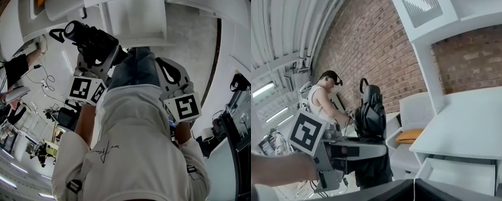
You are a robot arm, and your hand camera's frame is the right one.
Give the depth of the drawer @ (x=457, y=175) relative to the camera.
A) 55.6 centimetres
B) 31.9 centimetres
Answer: B
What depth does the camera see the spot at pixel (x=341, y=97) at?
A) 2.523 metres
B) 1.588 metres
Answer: A
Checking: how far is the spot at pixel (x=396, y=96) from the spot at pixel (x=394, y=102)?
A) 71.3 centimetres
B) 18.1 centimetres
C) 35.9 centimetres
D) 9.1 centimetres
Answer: D
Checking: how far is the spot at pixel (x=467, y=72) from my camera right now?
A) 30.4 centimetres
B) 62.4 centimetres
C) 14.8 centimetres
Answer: B
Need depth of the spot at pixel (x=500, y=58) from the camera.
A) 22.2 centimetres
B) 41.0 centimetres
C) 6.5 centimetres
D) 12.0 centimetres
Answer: B
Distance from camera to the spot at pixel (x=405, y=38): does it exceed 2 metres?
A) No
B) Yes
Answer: A
